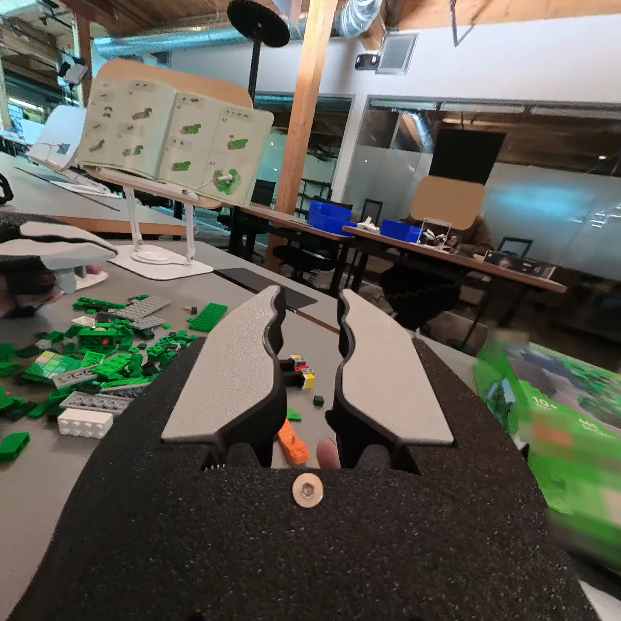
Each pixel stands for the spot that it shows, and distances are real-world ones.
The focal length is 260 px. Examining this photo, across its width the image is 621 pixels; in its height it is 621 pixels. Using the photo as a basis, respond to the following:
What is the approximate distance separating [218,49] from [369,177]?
10.835 ft

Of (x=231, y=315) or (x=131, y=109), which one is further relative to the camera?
(x=131, y=109)

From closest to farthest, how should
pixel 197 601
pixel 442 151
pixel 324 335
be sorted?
pixel 197 601
pixel 324 335
pixel 442 151

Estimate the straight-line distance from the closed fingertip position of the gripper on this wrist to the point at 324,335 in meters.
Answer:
0.318

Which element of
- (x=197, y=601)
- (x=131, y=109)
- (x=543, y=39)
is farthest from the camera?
(x=543, y=39)

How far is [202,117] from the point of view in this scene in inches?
19.45

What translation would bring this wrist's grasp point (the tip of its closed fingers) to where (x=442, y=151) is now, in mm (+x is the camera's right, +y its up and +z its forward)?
(671, 800, 1184)

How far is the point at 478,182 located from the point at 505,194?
2330 millimetres

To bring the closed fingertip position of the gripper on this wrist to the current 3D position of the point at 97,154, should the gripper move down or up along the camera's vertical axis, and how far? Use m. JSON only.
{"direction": "up", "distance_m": 0.299}

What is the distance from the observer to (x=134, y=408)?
0.068 metres

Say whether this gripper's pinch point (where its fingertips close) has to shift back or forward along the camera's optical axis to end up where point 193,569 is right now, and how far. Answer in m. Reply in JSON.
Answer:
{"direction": "back", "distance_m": 0.103}

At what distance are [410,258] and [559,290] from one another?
2.370 feet

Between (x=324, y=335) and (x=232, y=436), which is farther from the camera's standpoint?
(x=324, y=335)

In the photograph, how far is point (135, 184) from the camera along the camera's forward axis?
0.519 metres

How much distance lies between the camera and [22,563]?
134 millimetres

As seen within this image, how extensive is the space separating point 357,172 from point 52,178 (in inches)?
141.56

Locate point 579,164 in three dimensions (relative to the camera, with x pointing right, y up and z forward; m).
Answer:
(2.812, 1.529, 2.721)

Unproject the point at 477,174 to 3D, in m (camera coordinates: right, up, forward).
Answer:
(0.838, 0.680, 1.305)

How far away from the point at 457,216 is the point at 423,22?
323.2 centimetres

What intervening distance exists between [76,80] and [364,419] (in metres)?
4.854

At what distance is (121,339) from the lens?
0.312m

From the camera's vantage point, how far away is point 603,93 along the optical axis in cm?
247.7

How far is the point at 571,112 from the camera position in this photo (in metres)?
2.672

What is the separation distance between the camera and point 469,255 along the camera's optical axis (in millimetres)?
1858

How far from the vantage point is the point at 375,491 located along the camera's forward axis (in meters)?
0.049

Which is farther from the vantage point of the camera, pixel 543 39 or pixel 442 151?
pixel 543 39

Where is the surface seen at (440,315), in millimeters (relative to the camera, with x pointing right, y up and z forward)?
(1696, -65, 3394)
